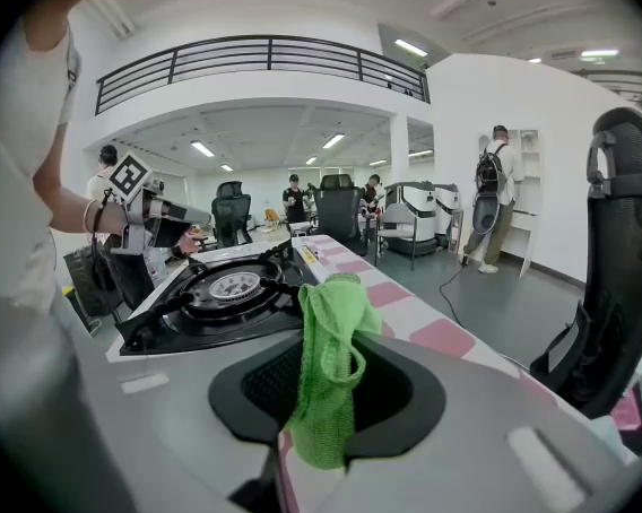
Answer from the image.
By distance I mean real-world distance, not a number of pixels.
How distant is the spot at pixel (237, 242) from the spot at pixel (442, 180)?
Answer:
Best guess: 3.51 metres.
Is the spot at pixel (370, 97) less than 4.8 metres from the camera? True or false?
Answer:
true
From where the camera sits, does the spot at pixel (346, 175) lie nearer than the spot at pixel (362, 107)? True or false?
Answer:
true
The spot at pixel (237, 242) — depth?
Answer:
It's about 1.77 metres away.
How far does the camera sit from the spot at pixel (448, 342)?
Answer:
Roughly 0.18 metres.
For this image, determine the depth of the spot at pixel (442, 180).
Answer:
Estimated at 2.56 metres.
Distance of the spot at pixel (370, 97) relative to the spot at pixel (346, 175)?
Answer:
About 1.87 metres apart.
